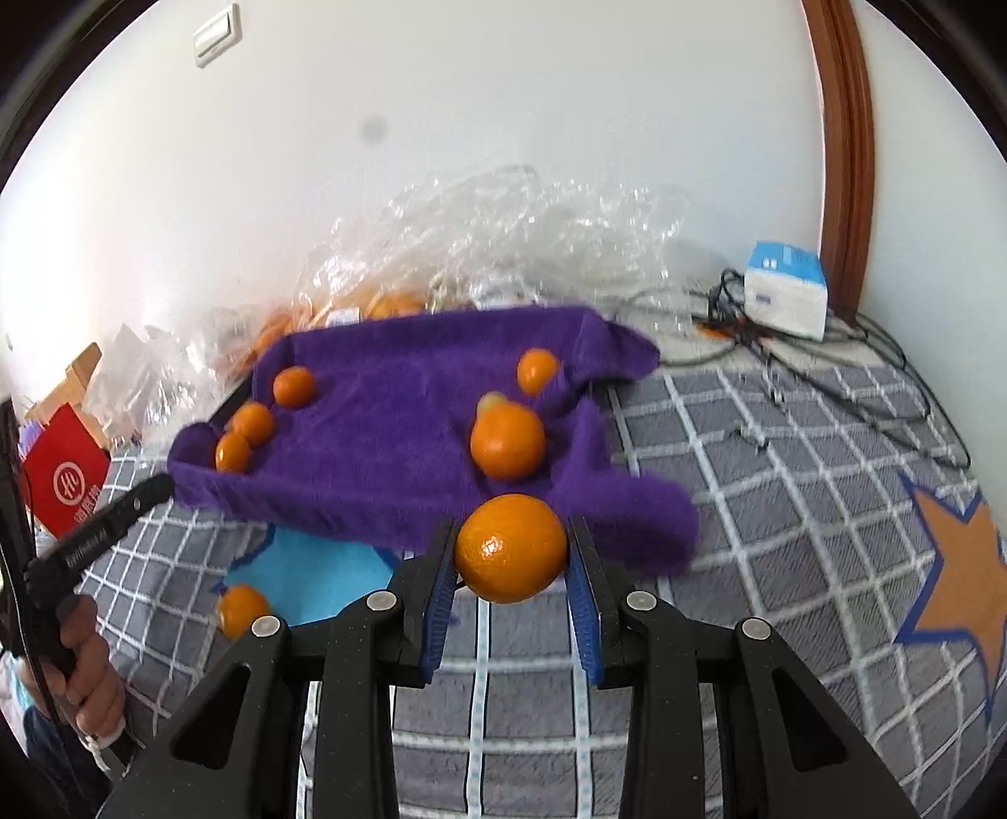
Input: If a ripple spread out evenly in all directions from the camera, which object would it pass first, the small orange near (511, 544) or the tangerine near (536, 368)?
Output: the small orange
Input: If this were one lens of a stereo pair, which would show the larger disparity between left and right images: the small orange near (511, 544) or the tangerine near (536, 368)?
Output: the small orange
